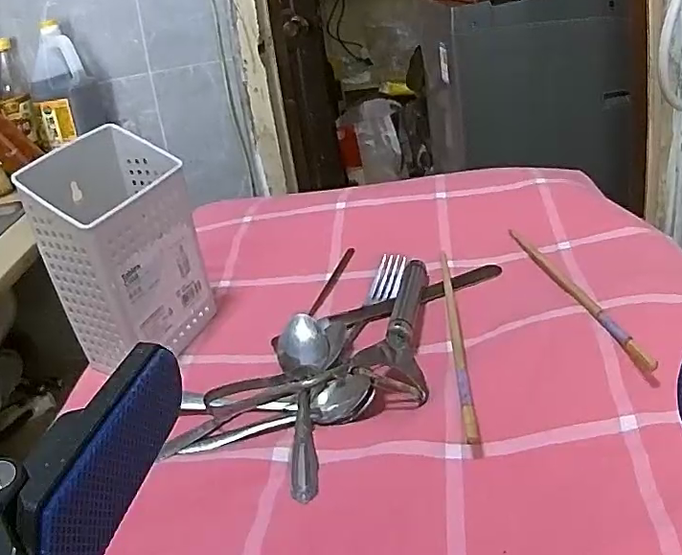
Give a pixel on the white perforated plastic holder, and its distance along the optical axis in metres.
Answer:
(114, 244), 0.381 metres

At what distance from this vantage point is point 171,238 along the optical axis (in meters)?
0.438

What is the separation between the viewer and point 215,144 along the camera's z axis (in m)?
0.974

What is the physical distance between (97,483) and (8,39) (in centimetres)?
106.8

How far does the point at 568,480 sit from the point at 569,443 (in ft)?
0.088

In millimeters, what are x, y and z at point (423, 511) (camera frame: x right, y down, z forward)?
(39, 123, 289)

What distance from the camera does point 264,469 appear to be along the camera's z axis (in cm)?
33.6

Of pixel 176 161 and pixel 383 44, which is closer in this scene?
pixel 176 161

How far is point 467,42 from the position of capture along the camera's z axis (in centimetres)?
117.1

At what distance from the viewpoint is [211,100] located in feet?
3.067

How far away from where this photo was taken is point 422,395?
1.198ft

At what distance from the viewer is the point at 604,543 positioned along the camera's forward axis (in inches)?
9.66

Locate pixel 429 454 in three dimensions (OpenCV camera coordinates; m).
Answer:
(0.047, 0.101, 0.323)

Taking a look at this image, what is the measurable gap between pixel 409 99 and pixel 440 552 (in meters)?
1.876

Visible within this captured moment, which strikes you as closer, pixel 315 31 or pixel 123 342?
pixel 123 342

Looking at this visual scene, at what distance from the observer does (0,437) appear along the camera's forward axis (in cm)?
88.6

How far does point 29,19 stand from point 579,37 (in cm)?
114.3

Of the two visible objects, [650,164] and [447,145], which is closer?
[650,164]
